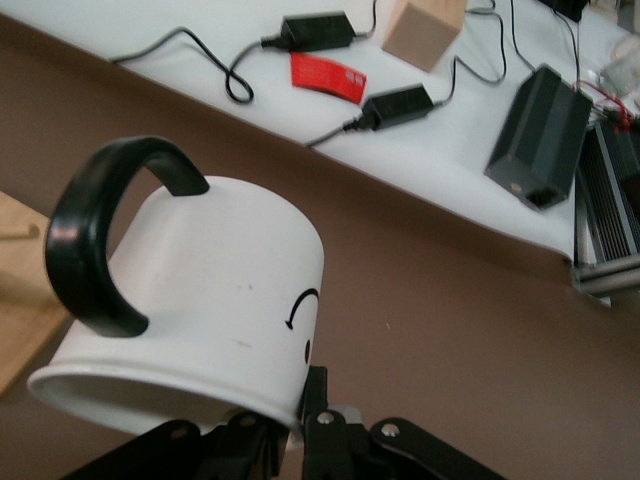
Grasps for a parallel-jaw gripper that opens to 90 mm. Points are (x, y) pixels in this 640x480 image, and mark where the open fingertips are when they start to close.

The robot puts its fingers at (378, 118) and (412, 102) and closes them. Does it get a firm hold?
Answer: No

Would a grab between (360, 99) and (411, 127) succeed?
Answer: Yes

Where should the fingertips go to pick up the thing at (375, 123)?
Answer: [[384, 89], [407, 132]]

